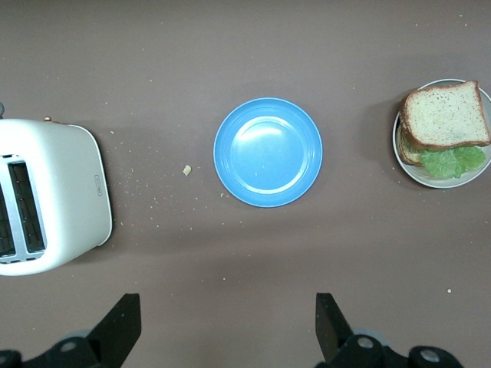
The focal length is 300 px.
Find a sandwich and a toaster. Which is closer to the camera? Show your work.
Sandwich: pixel (442, 132), depth ~ 51.1 cm
Toaster: pixel (55, 207), depth ~ 41.4 cm
Comparison: 41.4 < 51.1
Closer: toaster
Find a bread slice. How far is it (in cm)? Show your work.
Pixel: (442, 116)
Edge pixels: (439, 86), (448, 148)
Apparent span = sqrt((448 - 439)**2 + (148 - 86)**2) = 63 px
True span ~ 11.0 cm
Distance from the camera = focal length * true span / apparent span = 300 * 11.0 / 63 = 52.4 cm
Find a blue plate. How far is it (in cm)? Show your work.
Pixel: (268, 143)
Edge pixels: (229, 190), (306, 113)
Apparent span = sqrt((306 - 229)**2 + (190 - 113)**2) = 109 px
True span ~ 19.9 cm
Distance from the camera = focal length * true span / apparent span = 300 * 19.9 / 109 = 54.8 cm
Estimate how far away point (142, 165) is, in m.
0.566
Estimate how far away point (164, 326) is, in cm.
60.1
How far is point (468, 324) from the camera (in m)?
0.603
